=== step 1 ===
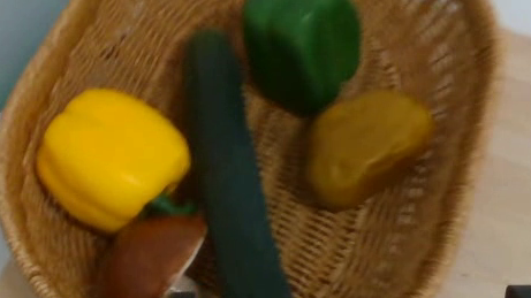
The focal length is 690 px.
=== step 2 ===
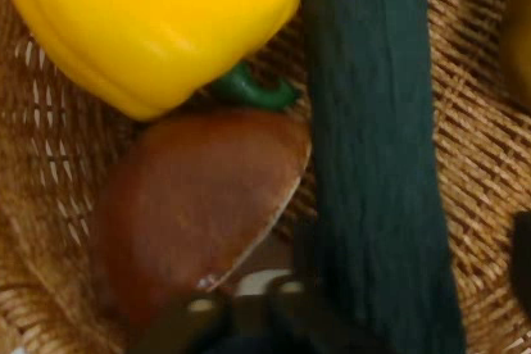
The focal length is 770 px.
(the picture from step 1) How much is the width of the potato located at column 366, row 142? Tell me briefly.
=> About 6.3 cm, judging by the image.
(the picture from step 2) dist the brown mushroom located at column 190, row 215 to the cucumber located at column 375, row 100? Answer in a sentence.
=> I get 6.1 cm.
